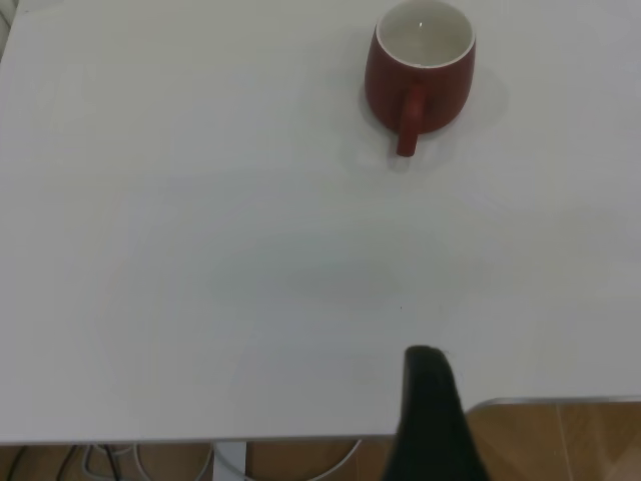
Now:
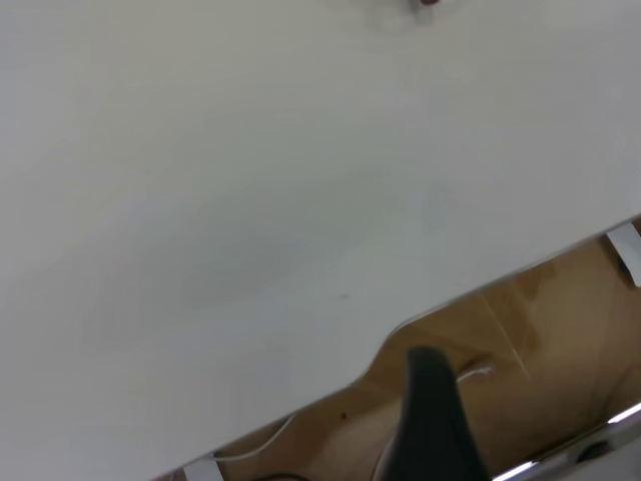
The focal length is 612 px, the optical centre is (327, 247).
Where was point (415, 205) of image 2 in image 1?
[536, 294]
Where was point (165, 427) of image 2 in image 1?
[232, 396]
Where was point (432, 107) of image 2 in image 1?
[586, 213]
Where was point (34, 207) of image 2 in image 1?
[203, 169]
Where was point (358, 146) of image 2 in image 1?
[500, 221]
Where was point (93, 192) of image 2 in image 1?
[254, 175]
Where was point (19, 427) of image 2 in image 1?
[114, 343]
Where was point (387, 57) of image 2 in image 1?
[558, 154]
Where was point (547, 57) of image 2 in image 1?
out of view
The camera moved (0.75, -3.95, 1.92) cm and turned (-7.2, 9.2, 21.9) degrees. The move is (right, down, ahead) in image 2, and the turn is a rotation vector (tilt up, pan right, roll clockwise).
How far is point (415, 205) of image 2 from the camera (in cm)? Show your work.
In image 1: (536, 294)
Lens distortion: small
With the camera's turn undone = (536, 294) rotated by (7.2, -9.2, -21.9) degrees = (422, 158)
Parallax in y = 158 - 205 = -47 px
Pixels from centre = 158 - 247 = -89 px
Depth = (focal length · move down - pixels from centre · move ahead) / parallax = (612 · (-3.95) - (-89) · 1.92) / (-47) = (-2417.4 - (-170.88)) / (-47) = -2246.52 / (-47) = 47.8 cm
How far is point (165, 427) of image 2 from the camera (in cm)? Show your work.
In image 1: (232, 396)
Lens distortion: small
With the camera's turn undone = (232, 396) rotated by (7.2, -9.2, -21.9) degrees = (183, 365)
Parallax in y = 365 - 427 = -62 px
Pixels from centre = 365 - 247 = 118 px
Depth = (focal length · move down - pixels from centre · move ahead) / parallax = (612 · (-3.95) - 118 · 1.92) / (-62) = (-2417.4 - 226.56) / (-62) = -2643.96 / (-62) = 42.6 cm
